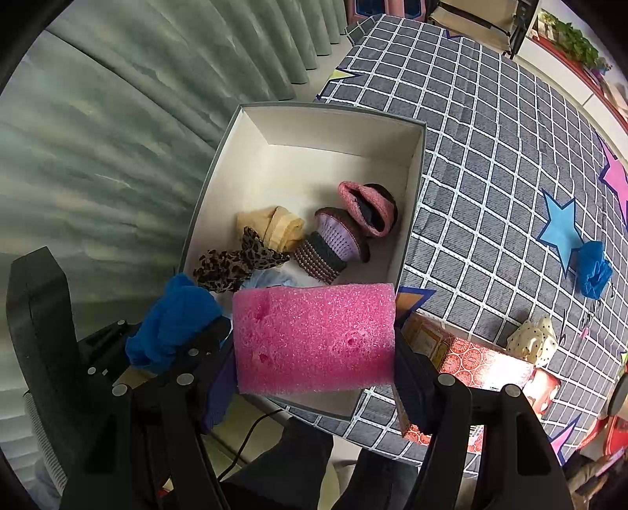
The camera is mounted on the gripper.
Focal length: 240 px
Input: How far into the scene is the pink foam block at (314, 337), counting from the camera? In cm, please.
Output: 10cm
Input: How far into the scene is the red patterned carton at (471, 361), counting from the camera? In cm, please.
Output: 12cm
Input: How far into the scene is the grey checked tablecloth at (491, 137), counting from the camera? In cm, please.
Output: 24cm
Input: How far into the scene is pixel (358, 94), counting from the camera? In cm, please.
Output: 29cm
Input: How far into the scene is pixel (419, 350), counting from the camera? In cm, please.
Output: 18cm
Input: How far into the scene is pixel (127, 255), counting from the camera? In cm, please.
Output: 61cm
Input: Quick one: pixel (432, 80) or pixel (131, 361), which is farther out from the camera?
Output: pixel (432, 80)
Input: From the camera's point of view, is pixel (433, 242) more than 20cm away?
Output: yep
